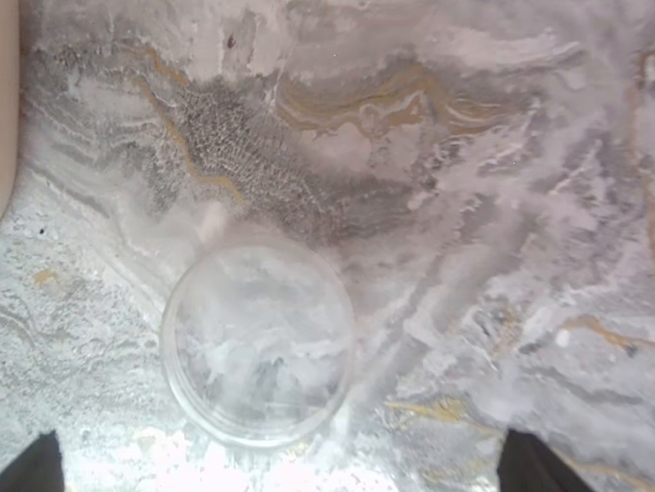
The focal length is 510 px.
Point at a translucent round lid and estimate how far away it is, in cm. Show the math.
Position in the image: (260, 344)
Edge pixels: (193, 419), (328, 262)
Size in pixels = √((328 - 193)² + (419 - 262)²) = 207 px
Real size ≈ 7.2 cm
Depth = focal length · real size / size in pixels = 510 · 7.2 / 207 = 17.7 cm
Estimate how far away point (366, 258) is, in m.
0.179
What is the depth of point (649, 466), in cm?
16.7
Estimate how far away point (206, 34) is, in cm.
18.7
